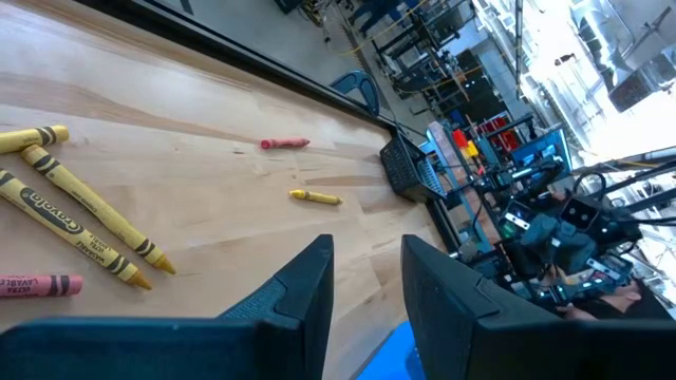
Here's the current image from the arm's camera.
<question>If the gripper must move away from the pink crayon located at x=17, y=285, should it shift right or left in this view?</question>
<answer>right</answer>
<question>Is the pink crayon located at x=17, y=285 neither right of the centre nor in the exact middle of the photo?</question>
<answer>yes</answer>
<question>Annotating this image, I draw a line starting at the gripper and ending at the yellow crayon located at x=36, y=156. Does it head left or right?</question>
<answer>left</answer>
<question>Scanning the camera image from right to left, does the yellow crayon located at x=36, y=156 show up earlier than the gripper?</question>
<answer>no</answer>
